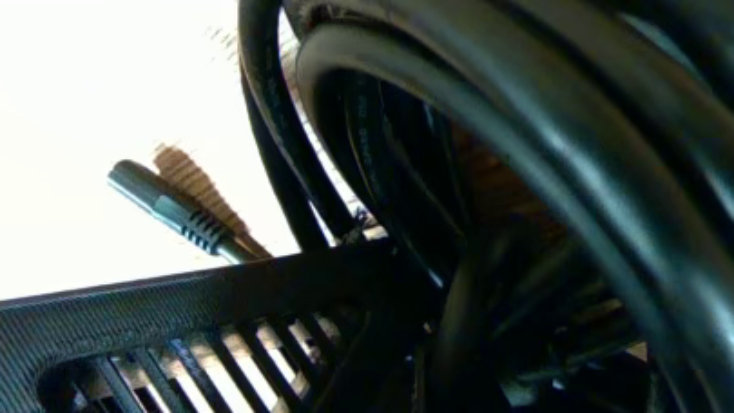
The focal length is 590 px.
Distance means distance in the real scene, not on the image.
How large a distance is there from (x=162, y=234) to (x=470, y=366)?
0.132 metres

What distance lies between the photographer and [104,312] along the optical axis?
0.087m

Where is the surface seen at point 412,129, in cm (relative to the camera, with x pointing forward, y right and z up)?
(10.3, 0.8, 1.4)

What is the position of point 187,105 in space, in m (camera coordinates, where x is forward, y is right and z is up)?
(0.169, -0.049, 0.028)

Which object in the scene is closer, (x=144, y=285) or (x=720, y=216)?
(x=720, y=216)

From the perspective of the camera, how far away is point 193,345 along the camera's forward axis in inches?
3.63

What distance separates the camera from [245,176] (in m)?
0.162

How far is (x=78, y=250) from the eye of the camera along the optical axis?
0.792 feet

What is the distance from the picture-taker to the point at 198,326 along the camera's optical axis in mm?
94

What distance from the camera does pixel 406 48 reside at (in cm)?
6.8

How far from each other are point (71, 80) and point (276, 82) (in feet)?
0.424

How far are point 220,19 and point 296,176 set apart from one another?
0.188 ft

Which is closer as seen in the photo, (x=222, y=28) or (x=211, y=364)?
(x=211, y=364)

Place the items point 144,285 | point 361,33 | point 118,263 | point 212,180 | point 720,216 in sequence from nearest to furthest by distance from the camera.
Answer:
point 720,216 → point 361,33 → point 144,285 → point 212,180 → point 118,263

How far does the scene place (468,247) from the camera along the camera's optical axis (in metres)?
0.104

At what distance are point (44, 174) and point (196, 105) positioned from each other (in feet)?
0.356

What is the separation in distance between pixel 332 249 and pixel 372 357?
0.82 inches

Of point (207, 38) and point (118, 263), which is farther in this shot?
point (118, 263)

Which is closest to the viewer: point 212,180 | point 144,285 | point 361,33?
point 361,33

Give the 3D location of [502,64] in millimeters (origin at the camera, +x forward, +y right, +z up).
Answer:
(55, 13, 14)

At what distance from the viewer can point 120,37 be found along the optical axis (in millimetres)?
180

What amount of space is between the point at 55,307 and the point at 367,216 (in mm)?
55

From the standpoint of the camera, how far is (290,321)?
102mm
